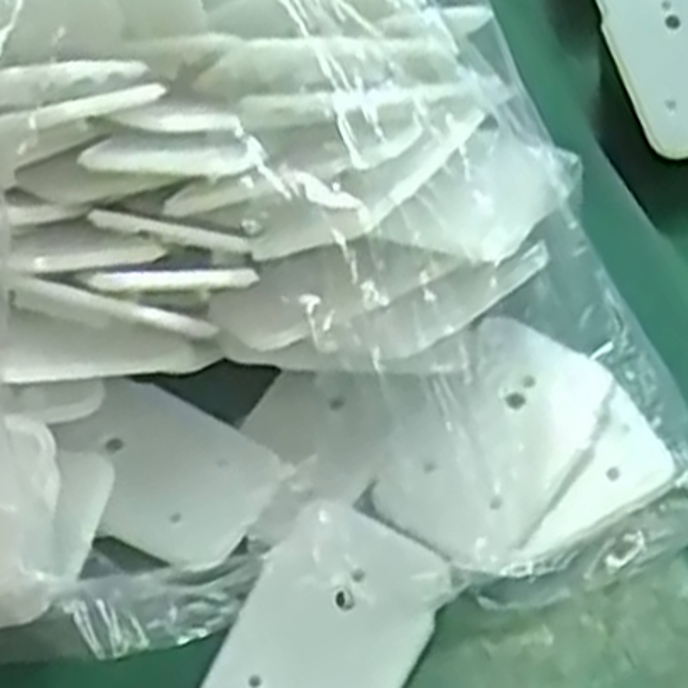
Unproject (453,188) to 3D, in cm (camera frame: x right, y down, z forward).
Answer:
(2.7, -3.8, 31.1)

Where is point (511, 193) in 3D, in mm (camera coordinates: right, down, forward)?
(42, -38, 320)

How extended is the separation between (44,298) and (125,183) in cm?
3.6

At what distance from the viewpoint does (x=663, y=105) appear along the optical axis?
0.401 meters

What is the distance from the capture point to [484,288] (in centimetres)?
32.3

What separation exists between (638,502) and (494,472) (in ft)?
0.132

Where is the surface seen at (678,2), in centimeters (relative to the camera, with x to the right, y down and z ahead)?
(10.8, -11.0, 40.6)

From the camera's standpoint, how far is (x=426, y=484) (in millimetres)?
336

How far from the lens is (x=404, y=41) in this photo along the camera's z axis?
0.333 meters

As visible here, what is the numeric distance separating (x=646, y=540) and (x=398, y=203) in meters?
0.113

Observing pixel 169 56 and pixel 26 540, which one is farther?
pixel 169 56

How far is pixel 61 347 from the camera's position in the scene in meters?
0.322

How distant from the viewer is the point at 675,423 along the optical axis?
1.092 ft

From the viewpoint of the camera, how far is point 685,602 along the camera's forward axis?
326 mm

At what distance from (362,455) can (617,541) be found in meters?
0.072

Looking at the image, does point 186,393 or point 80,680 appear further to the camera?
point 186,393

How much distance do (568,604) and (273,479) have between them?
0.085m

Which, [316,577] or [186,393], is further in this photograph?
[186,393]

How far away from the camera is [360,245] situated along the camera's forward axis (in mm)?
300

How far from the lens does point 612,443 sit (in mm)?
345

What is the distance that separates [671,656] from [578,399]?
72 millimetres
